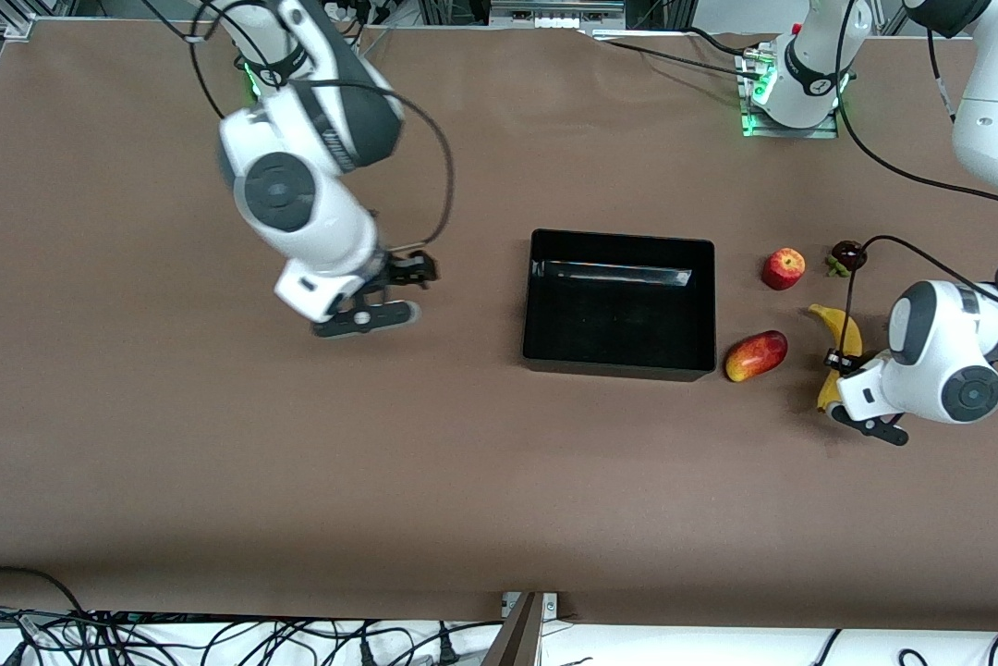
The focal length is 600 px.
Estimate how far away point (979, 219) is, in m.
1.191
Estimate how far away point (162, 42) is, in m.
1.321
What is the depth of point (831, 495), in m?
1.021
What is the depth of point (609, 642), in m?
0.953
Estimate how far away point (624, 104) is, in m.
1.263
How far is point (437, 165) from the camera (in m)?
1.231
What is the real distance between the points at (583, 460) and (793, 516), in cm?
36.2
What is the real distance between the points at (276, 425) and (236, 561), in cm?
22.5
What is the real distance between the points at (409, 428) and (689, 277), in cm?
58.8
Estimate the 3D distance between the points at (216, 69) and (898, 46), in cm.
148.6
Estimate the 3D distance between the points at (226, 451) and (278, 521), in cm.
15.5
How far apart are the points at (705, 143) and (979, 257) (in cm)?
56.9
